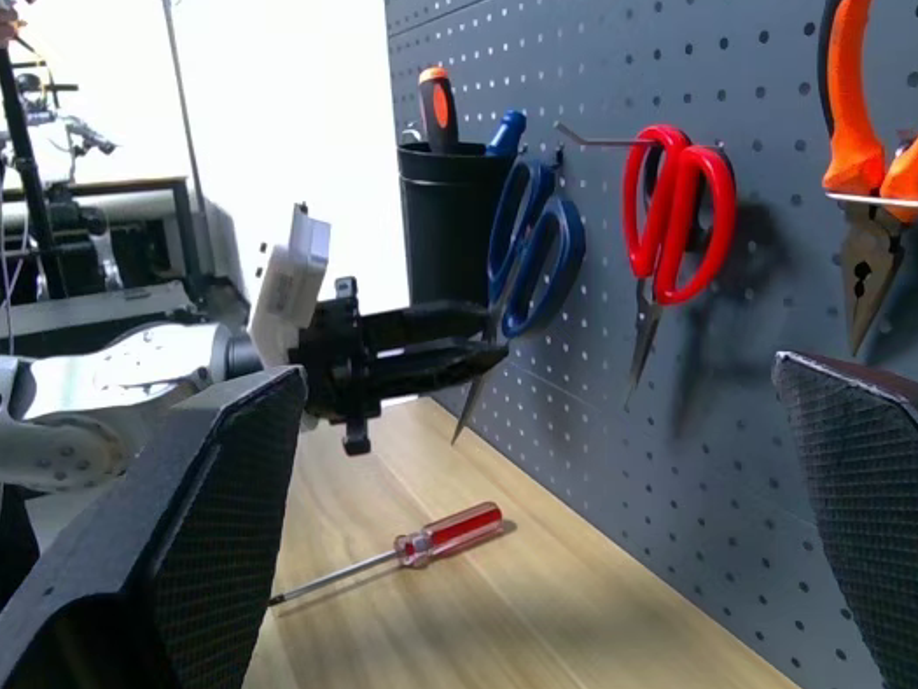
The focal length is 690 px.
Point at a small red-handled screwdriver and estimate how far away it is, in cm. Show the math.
Position in the image: (438, 97)
Edges: (432, 69), (444, 152)
Size in pixels = √((444 − 432)² + (152 − 69)²) = 84 px
Physical size ≈ 5.7 cm
Distance from the camera = focal length × physical size ÷ size in pixels = 690 × 5.7 ÷ 84 = 46.8 cm
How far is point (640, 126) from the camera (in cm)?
38.7
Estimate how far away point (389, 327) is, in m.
0.36
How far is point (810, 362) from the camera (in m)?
0.10
